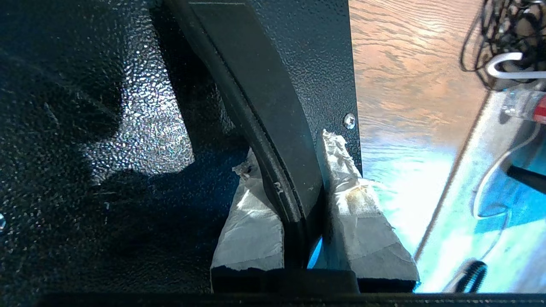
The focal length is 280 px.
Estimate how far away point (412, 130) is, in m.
0.52
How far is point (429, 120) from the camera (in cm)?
54.0
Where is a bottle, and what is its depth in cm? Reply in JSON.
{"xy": [524, 105], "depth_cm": 62.0}
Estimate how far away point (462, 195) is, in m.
0.71
